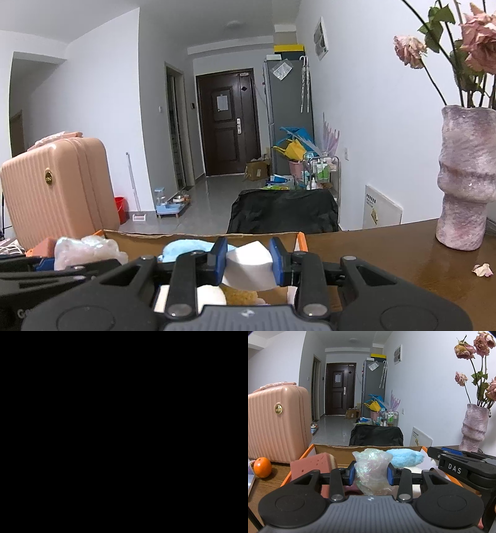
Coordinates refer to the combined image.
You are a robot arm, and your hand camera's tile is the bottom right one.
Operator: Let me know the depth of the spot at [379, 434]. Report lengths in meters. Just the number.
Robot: 1.116
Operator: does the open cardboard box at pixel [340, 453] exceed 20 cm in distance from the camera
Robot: Yes.
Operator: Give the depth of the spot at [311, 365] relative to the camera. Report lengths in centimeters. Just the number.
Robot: 246.0
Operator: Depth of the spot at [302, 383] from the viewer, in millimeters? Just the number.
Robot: 2133
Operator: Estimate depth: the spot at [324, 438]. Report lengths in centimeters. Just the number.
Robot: 244.4
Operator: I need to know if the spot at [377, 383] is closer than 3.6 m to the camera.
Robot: Yes.
